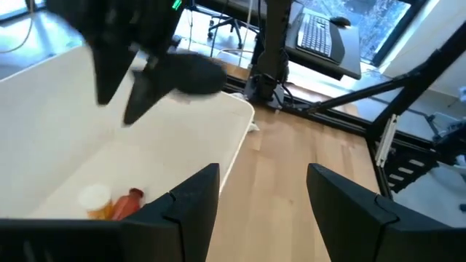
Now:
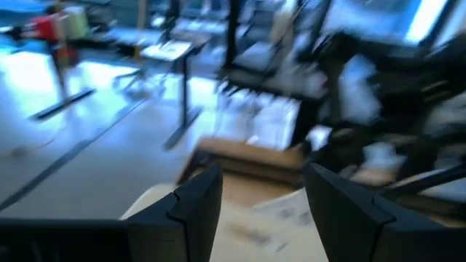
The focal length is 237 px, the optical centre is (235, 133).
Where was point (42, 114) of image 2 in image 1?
[2, 17]
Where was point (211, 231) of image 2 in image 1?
on the gripper
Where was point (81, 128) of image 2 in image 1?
[49, 40]
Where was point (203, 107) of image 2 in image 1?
[183, 37]
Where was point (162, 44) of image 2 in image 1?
out of view
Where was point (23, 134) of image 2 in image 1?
out of view
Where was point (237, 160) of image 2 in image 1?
hidden
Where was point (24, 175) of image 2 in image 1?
out of view
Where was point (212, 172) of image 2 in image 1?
on the gripper
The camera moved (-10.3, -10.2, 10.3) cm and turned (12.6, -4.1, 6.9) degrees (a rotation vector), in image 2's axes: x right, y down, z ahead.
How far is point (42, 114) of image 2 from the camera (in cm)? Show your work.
Match in image 1: (2, 17)
Lens distortion: small
Corrected for the turn = (2, 17) rotated by (-12.6, 4.1, -6.9) degrees = (38, 105)
Disparity in y = 105 - 114 = -9 px, too small to triangulate
Depth ≈ 221.3 cm
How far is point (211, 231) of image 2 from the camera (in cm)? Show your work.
Match in image 1: it moves with the camera, so can't triangulate
Depth ≈ 8.4 cm
